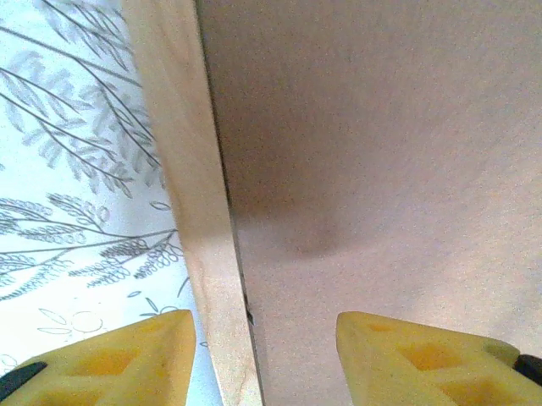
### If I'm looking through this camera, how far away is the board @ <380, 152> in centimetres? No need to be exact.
10 centimetres.

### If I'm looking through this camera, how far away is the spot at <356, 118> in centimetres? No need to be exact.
10 centimetres.

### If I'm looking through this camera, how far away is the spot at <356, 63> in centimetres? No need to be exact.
9 centimetres.

